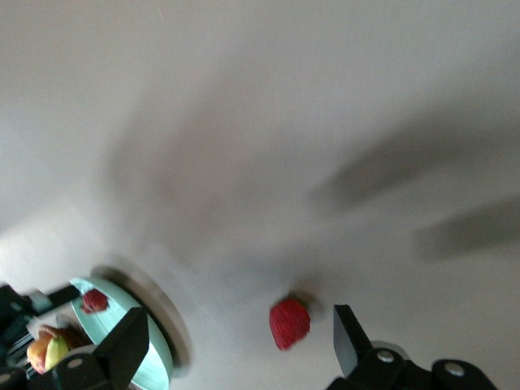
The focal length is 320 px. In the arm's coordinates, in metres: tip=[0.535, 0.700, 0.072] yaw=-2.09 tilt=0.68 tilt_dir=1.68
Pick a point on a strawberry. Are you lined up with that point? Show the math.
Strawberry: at (289, 318)
Where the gripper would land if lowered vertically: (300, 242)
Error right in the picture ~ 0.001 m
Error up in the picture ~ -0.064 m
Picture right, in the arm's axes = (cos(yaw), sin(yaw)) = (cos(-2.09), sin(-2.09)) = (-0.496, -0.868)
Picture up, in the arm's axes = (-sin(yaw), cos(yaw)) = (0.868, -0.496)
Move = error right * picture right + error up * picture up = 0.001 * (-0.496, -0.868) + (-0.064) * (0.868, -0.496) = (-0.056, 0.031) m
New position = tip + move = (0.535, 0.700) + (-0.056, 0.031) = (0.479, 0.731) m
Distance to move = sqrt((-0.056)**2 + 0.031**2) = 0.064 m
Lined up (within 0.02 m)? 0.064 >= 0.02, so no
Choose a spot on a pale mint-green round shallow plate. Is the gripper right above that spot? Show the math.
Pale mint-green round shallow plate: at (152, 375)
Where the gripper would land if lowered vertically: (300, 242)
Error right in the picture ~ -0.207 m
Error up in the picture ~ -0.305 m
Picture right, in the arm's axes = (cos(yaw), sin(yaw)) = (cos(-2.09), sin(-2.09)) = (-0.496, -0.868)
Picture up, in the arm's axes = (-sin(yaw), cos(yaw)) = (0.868, -0.496)
Move = error right * picture right + error up * picture up = -0.207 * (-0.496, -0.868) + (-0.305) * (0.868, -0.496) = (-0.162, 0.331) m
New position = tip + move = (0.535, 0.700) + (-0.162, 0.331) = (0.373, 1.031) m
Distance to move = sqrt((-0.162)**2 + 0.331**2) = 0.369 m
Lined up (within 0.02 m)? 0.369 >= 0.02, so no
